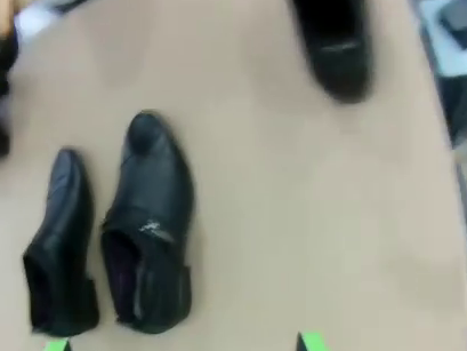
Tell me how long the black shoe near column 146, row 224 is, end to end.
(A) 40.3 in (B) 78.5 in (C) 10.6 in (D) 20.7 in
(C) 10.6 in
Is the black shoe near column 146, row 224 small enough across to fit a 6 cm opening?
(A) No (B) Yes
(A) No
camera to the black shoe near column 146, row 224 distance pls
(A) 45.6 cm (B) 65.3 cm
(A) 45.6 cm
